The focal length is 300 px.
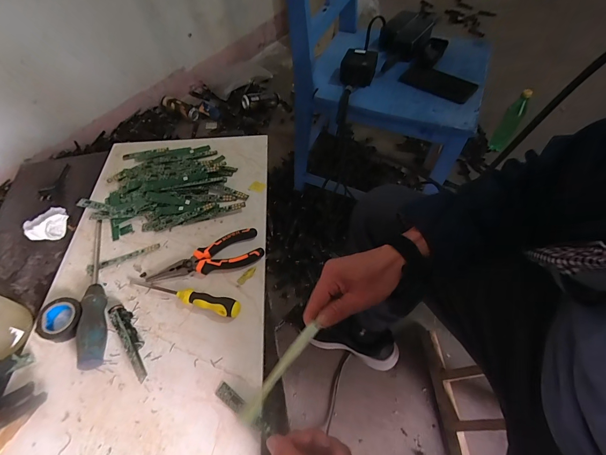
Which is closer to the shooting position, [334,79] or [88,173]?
[88,173]

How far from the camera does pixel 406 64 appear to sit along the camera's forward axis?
26.10 inches

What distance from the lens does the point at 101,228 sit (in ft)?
1.528

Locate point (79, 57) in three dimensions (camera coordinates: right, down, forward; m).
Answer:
(-0.720, -0.549, 0.981)

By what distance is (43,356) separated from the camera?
0.360 metres

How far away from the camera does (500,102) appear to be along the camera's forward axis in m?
1.028

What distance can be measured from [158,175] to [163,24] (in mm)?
920

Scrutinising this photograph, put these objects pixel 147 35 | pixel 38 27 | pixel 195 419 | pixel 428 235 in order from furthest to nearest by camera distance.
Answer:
1. pixel 147 35
2. pixel 38 27
3. pixel 428 235
4. pixel 195 419

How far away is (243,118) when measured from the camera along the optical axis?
118.7 cm

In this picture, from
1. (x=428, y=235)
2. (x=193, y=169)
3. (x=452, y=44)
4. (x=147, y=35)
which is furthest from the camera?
(x=147, y=35)

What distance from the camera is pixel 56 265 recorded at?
44.7cm

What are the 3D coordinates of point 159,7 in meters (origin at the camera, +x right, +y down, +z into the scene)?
(-0.505, -0.770, 1.068)

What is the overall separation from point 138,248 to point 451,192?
0.436m

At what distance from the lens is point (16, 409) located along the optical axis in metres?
0.323

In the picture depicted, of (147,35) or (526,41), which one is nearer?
(526,41)

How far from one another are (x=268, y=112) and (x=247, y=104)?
0.085 meters

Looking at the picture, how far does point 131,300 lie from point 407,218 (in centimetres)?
38.2

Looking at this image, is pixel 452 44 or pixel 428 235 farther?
pixel 452 44

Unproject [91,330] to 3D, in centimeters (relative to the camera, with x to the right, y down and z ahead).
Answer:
(-24.7, 12.0, 35.5)

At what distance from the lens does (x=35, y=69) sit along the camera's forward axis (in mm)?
912

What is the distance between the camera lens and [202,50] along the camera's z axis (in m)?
1.230

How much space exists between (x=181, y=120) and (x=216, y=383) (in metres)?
1.108

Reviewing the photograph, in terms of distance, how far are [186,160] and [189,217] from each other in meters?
0.128
